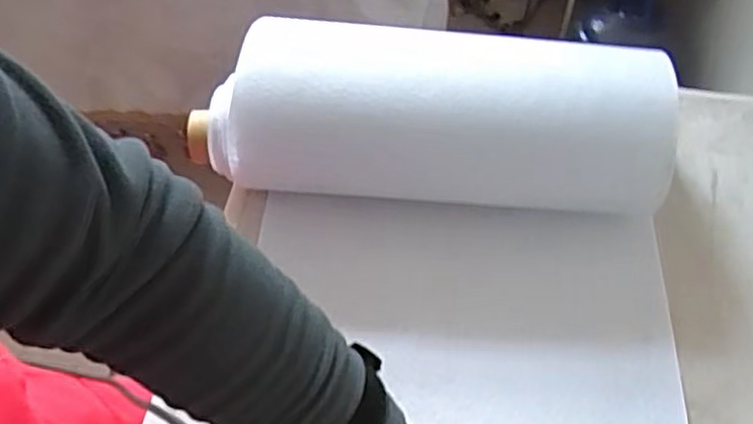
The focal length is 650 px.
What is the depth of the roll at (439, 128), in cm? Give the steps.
Endpoints: (199, 112), (675, 154)
Real size ≈ 37.8 cm
Size in the image = √((675 − 199)² + (154 − 112)²) = 478 px
Distance from the camera = focal length × real size / size in the image = 650 × 37.8 / 478 = 51.4 cm
